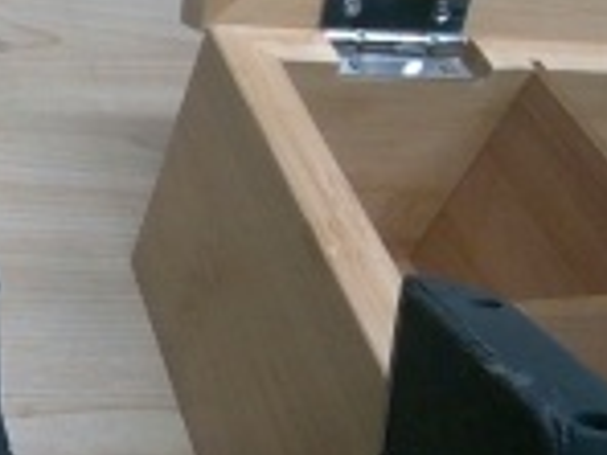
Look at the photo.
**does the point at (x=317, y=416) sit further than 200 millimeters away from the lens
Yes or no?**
No.

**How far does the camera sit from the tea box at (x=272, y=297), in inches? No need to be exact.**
7 inches from the camera.

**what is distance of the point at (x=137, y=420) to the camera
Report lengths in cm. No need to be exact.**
20 centimeters from the camera.

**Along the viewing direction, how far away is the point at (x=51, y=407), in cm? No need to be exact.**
About 20 centimeters.

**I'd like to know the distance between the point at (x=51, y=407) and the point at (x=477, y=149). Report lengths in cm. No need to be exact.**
I get 12 centimeters.

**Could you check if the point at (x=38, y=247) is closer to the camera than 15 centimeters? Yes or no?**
No.

